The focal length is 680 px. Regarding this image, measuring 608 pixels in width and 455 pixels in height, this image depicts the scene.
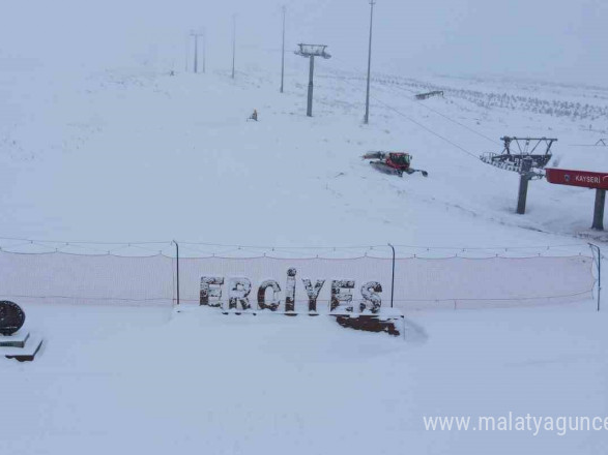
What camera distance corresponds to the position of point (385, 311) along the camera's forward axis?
16391 mm

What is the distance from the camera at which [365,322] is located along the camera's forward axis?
16.3 meters

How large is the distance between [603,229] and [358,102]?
1358 inches

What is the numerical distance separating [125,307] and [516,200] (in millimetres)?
27915

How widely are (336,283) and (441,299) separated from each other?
10.8 feet

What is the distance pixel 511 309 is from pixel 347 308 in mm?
4749

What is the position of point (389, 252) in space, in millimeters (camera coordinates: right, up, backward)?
(2932, -870, -23553)

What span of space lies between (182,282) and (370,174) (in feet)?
66.7

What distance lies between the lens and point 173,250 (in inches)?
849

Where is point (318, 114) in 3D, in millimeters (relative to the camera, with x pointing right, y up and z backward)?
(1112, 8848, -53054)

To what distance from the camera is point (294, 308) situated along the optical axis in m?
16.7

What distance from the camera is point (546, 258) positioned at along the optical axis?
1861 cm

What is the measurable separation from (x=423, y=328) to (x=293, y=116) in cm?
3516

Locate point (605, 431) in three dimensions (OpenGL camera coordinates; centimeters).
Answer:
(546, -372, -1283)

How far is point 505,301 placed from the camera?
18430 millimetres

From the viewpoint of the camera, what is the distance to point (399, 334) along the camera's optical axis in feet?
53.1

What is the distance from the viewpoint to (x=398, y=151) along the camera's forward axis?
4439 cm

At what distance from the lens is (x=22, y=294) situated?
16.5 metres
